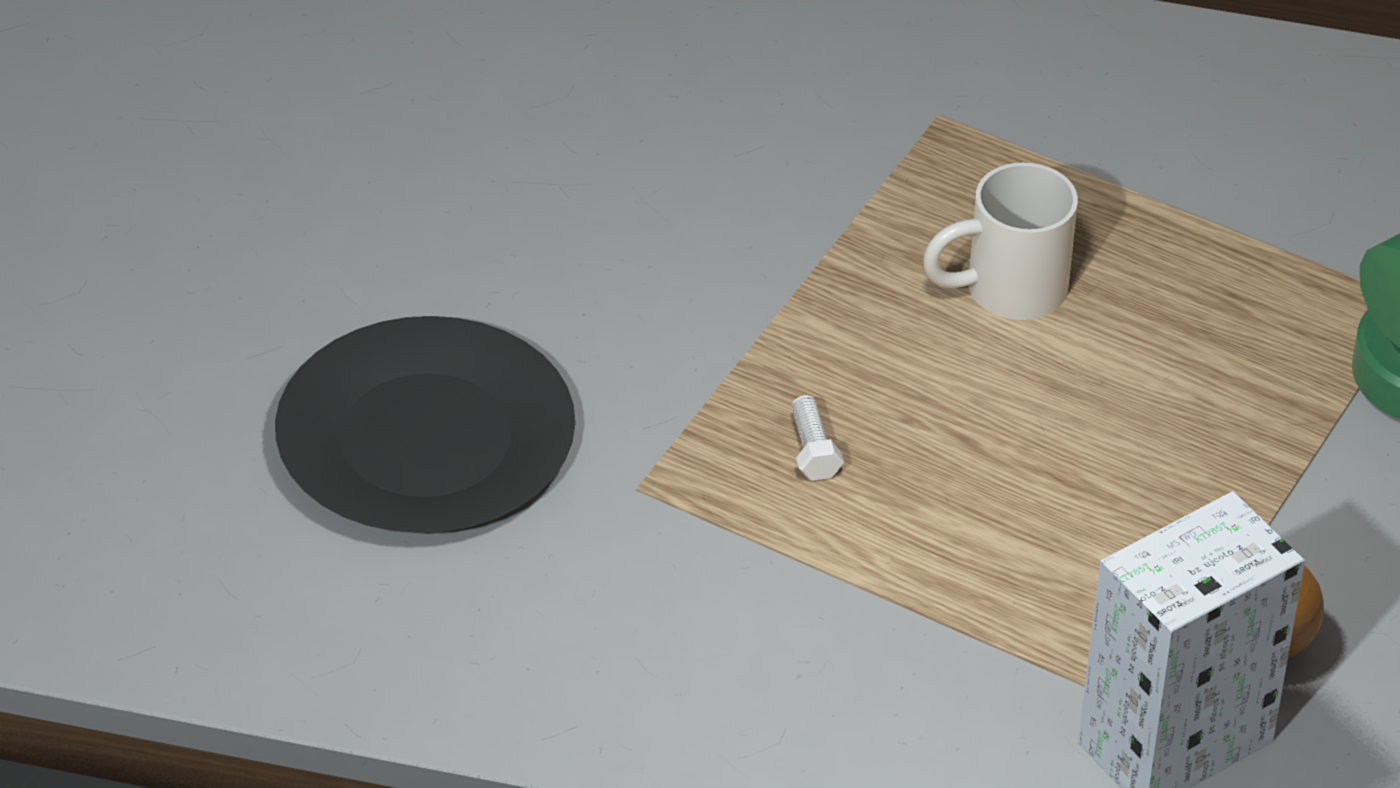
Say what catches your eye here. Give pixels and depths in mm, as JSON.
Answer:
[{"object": "box", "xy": [1189, 647], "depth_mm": 2396}, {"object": "mug", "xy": [1014, 242], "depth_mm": 2720}]

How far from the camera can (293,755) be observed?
252.7 cm

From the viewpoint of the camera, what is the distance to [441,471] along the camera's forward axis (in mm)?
2664

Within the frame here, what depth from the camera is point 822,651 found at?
2571mm

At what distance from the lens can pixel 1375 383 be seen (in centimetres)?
270.2

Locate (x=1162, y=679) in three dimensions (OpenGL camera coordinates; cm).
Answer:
(26.1, -16.1, -240.4)

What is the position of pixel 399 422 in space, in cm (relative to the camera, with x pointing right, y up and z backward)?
(-19.0, -1.8, -269.3)

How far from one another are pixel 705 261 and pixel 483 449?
0.225m

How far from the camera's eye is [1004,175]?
275.7 centimetres

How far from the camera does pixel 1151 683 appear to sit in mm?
2417

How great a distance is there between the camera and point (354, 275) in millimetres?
2791

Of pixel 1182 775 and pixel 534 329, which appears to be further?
pixel 534 329

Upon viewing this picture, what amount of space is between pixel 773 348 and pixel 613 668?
288 millimetres

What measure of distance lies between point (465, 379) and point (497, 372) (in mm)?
21

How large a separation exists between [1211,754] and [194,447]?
2.198 feet

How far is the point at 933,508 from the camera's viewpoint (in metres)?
2.651

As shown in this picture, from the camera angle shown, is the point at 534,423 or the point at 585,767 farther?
the point at 534,423
